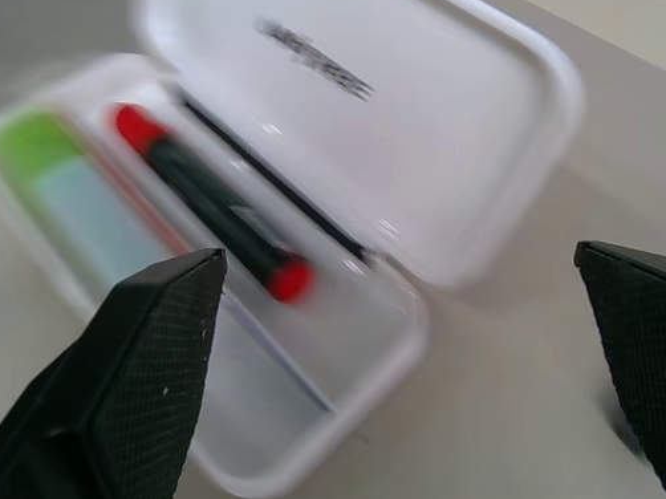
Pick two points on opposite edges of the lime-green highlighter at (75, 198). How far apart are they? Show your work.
True span ~ 3.5 cm
Edge pixels: (40, 226), (105, 176)
Span in the image = sqrt((105 - 40)**2 + (226 - 176)**2) = 82 px
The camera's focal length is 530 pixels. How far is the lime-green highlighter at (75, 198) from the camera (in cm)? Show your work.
Depth = focal length * true span / span in the image = 530 * 3.5 / 82 = 22.6 cm
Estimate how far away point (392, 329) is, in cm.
19.8
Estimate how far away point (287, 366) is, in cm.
19.2
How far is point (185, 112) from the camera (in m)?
0.27
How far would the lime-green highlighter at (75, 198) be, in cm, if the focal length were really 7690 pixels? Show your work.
Depth = focal length * true span / span in the image = 7690 * 3.5 / 82 = 328.2 cm
